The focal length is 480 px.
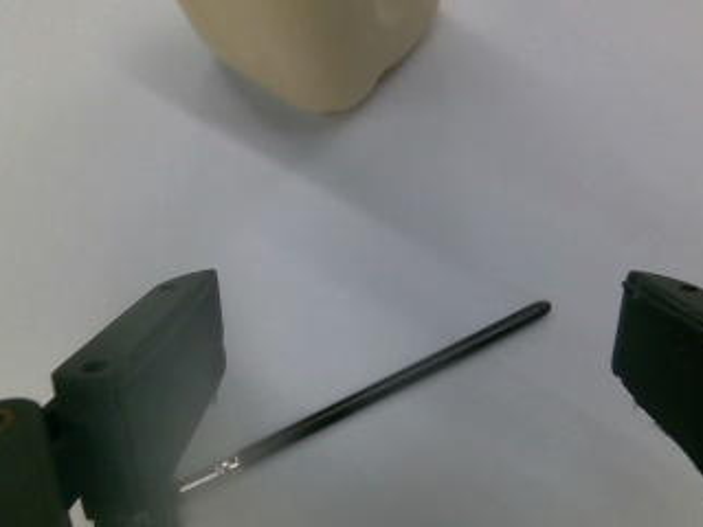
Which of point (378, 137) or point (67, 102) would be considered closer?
point (378, 137)

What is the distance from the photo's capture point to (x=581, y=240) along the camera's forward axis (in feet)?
0.546

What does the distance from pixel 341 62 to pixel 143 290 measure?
0.109 metres

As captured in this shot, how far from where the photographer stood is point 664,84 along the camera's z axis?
182mm

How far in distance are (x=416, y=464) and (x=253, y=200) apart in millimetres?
111

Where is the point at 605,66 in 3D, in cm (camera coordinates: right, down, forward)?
(10.3, -8.0, 18.7)

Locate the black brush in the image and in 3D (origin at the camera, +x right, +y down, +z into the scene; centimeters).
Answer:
(370, 394), at (0.6, 4.3, 15.7)

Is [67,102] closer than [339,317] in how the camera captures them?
No

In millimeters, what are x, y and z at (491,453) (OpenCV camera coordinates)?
(44, 60, 149)

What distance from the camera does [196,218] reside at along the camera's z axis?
7.30 inches

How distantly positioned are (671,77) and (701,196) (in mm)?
52

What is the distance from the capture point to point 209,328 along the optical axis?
0.093 metres

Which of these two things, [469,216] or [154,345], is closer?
[154,345]

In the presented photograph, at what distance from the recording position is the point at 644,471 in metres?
0.142

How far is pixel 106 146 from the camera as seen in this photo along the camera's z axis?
0.200 metres

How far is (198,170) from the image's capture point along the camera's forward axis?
7.56 inches

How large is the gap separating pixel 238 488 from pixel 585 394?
0.381 ft

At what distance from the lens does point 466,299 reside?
0.540ft
